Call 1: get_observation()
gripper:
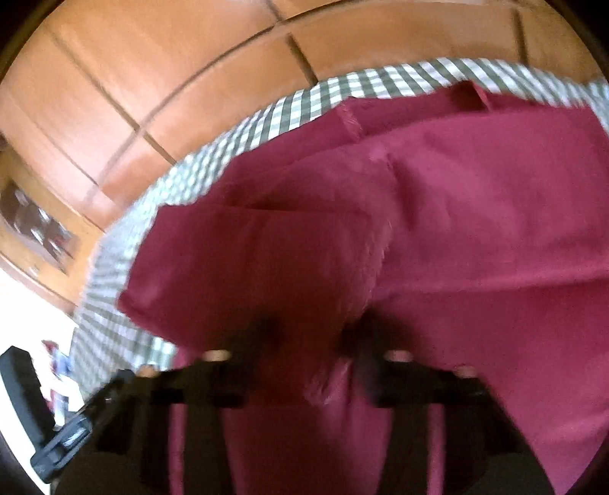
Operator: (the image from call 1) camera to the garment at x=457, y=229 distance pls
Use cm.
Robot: 10.7 cm.
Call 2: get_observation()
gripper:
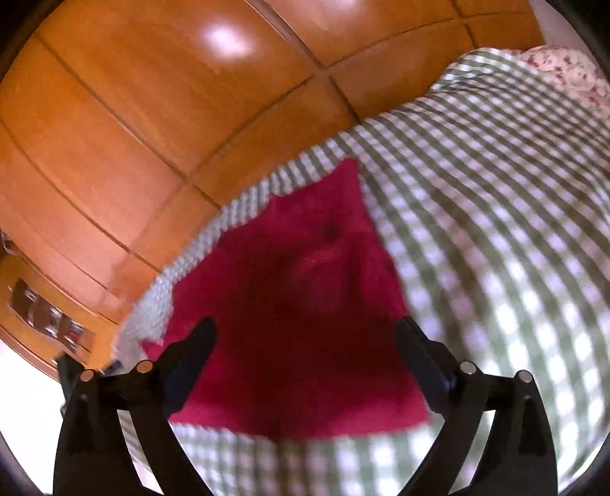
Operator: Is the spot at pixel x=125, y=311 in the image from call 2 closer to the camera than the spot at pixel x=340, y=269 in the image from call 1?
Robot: No.
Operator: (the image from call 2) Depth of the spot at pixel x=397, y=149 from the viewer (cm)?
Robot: 30.8 cm.
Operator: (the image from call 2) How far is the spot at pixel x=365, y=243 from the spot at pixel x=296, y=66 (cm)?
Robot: 39.1 cm.
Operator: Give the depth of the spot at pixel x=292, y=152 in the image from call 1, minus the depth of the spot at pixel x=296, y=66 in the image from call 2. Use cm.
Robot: -14.5 cm.
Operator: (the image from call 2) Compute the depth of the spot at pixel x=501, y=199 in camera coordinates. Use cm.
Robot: 17.6 cm.
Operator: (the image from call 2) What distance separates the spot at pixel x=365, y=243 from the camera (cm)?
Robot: 23.8 cm.
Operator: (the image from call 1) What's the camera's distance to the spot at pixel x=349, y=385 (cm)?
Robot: 10.2 cm.
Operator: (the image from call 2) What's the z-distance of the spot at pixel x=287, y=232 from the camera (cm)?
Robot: 32.3 cm.
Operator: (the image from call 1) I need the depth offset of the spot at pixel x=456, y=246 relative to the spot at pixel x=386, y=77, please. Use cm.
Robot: -12.3 cm.
